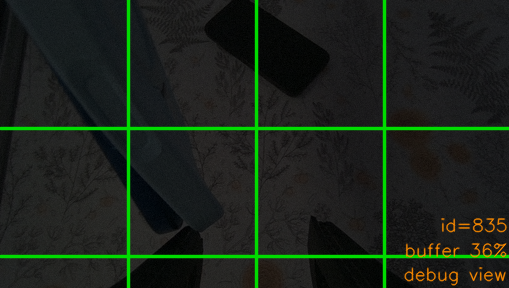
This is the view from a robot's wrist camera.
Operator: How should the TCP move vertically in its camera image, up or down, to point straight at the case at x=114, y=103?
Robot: up
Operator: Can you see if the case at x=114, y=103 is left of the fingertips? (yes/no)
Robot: Yes
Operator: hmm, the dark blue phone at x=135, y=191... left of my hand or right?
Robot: left
